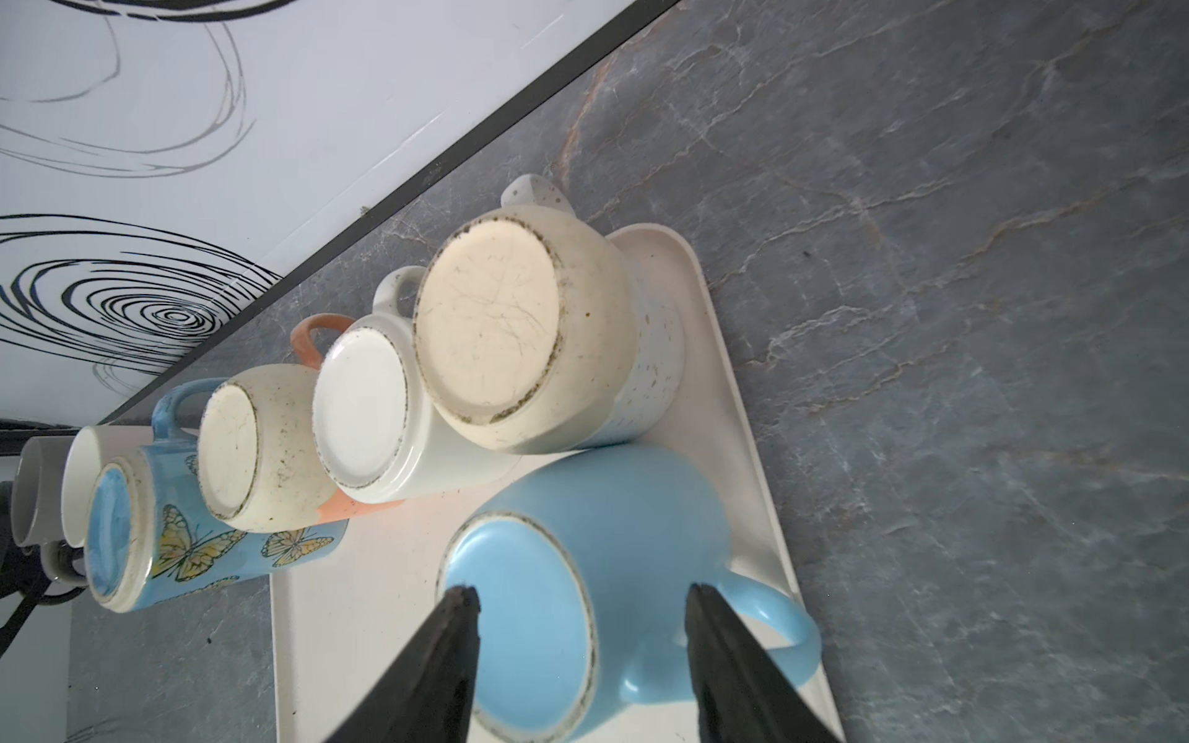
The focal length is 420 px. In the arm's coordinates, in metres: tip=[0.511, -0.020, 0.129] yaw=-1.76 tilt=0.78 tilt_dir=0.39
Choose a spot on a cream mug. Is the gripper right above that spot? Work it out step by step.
Cream mug: pixel (551, 344)
Spot straight below the gripper: (597, 590)
Offset right in the picture ~ -0.016 m
Offset up in the picture ~ 0.061 m
Picture right, in the arm's axes = (cos(yaw), sin(yaw)) = (cos(-1.76), sin(-1.76)) = (-0.188, -0.982)
Picture up, in the arm's axes = (-sin(yaw), cos(yaw)) = (0.982, -0.188)
Move = offset right * picture right + offset up * picture up = -0.016 * (-0.188, -0.982) + 0.061 * (0.982, -0.188) = (0.063, 0.004) m
New position = tip + move = (0.511, -0.020) + (0.063, 0.004) = (0.574, -0.016) m
Distance to move = sqrt(0.063**2 + 0.004**2) = 0.063 m
Lined up (within 0.02 m)? 0.063 >= 0.02, so no
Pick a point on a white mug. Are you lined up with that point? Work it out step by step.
White mug: pixel (394, 452)
Spot straight below the gripper: (597, 590)
Offset right in the picture ~ -0.103 m
Offset up in the picture ~ 0.030 m
Picture right, in the arm's axes = (cos(yaw), sin(yaw)) = (cos(-1.76), sin(-1.76)) = (-0.188, -0.982)
Picture up, in the arm's axes = (-sin(yaw), cos(yaw)) = (0.982, -0.188)
Move = offset right * picture right + offset up * picture up = -0.103 * (-0.188, -0.982) + 0.030 * (0.982, -0.188) = (0.049, 0.096) m
New position = tip + move = (0.511, -0.020) + (0.049, 0.096) = (0.560, 0.076) m
Distance to move = sqrt(0.049**2 + 0.096**2) = 0.108 m
Lined up (within 0.02 m)? 0.108 >= 0.02, so no
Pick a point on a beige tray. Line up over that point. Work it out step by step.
Beige tray: pixel (353, 602)
Spot straight below the gripper: (597, 590)
Offset right in the picture ~ -0.246 m
Offset up in the picture ~ -0.071 m
Picture right, in the arm's axes = (cos(yaw), sin(yaw)) = (cos(-1.76), sin(-1.76)) = (-0.188, -0.982)
Picture up, in the arm's axes = (-sin(yaw), cos(yaw)) = (0.982, -0.188)
Move = offset right * picture right + offset up * picture up = -0.246 * (-0.188, -0.982) + (-0.071) * (0.982, -0.188) = (-0.023, 0.255) m
New position = tip + move = (0.511, -0.020) + (-0.023, 0.255) = (0.488, 0.235) m
Distance to move = sqrt((-0.023)**2 + 0.255**2) = 0.256 m
Lined up before moving (within 0.02 m)? 0.256 >= 0.02, so no
